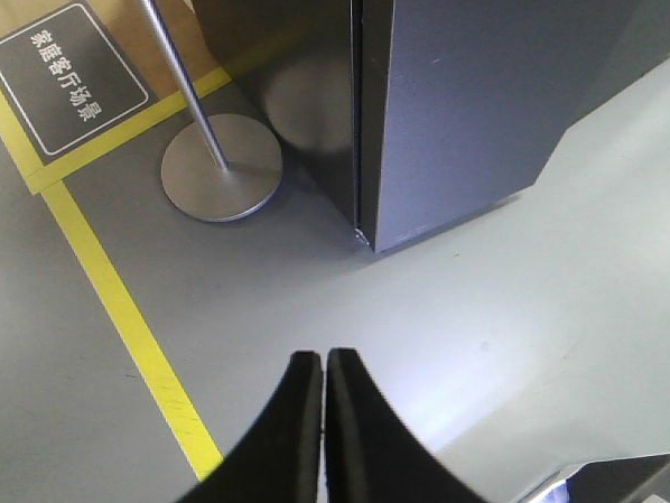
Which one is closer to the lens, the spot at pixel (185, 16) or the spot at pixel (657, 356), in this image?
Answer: The spot at pixel (657, 356).
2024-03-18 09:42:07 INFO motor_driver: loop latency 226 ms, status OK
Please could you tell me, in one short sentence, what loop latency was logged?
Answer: The logged loop latency was 226 ms.
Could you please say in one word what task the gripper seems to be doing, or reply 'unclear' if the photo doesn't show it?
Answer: Unclear
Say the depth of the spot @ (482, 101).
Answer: Around 80.8 cm.
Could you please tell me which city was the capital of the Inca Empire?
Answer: Cusco
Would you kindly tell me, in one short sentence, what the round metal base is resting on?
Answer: The round metal base is resting on the grey floor.
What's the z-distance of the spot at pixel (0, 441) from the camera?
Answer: Around 103.5 cm.
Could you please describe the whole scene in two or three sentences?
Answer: The camera looks down at a smooth grey floor marked with yellow lines, with black gripper fingers at the bottom edge. A metal pole on a round base stands near a tall dark grey boxy object. At the upper left there is a dark sign with white Chinese writing.
